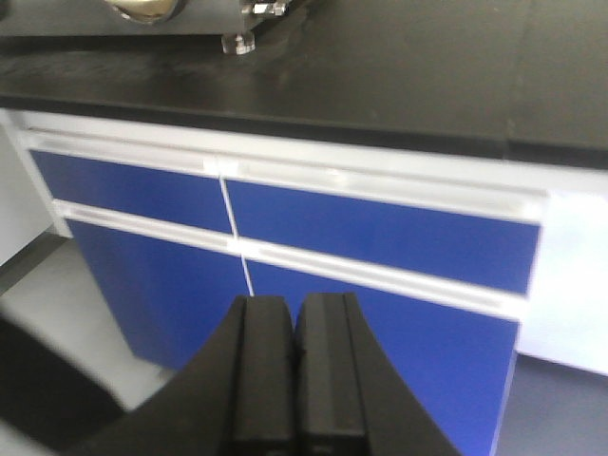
Quick one: the surface at x=389, y=248 or the surface at x=107, y=284, which is farther out from the camera?
[1] the surface at x=389, y=248
[2] the surface at x=107, y=284
Answer: 2
What's the depth of the surface at x=161, y=17 in this frame?
[1] 369 mm
[2] 685 mm
[3] 1270 mm
[4] 199 mm
Answer: 2
Which object has the greater depth, the surface at x=486, y=309 or the surface at x=84, y=164?
[1] the surface at x=84, y=164
[2] the surface at x=486, y=309
Answer: 1
depth check: the surface at x=446, y=232 vs the surface at x=151, y=361, which is farther
[1] the surface at x=151, y=361
[2] the surface at x=446, y=232
Answer: 1
Based on this photo, what's the distance between the surface at x=486, y=309 and the surface at x=389, y=248?
[1] 138 mm
[2] 81 mm
Answer: 1
What's the distance between the surface at x=446, y=232 and the surface at x=161, y=17?
[1] 500 mm
[2] 241 mm
[3] 1036 mm
Answer: 1
